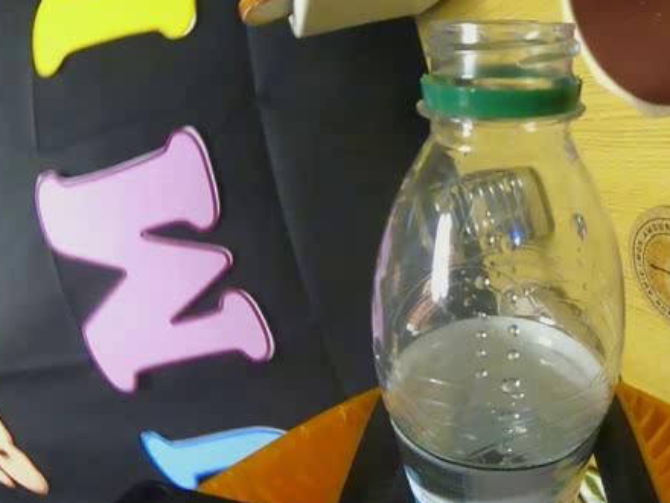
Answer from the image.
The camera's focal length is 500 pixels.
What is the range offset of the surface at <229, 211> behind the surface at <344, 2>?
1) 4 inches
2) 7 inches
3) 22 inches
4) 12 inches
4) 12 inches
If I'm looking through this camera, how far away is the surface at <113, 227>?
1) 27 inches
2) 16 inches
1) 27 inches
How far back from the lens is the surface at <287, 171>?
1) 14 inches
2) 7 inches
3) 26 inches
3) 26 inches
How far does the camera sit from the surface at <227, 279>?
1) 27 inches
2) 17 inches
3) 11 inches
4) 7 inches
1) 27 inches
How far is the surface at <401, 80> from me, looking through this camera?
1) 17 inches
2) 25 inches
2) 25 inches
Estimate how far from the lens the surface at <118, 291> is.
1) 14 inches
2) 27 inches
2) 27 inches
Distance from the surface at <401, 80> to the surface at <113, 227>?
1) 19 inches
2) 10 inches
1) 19 inches
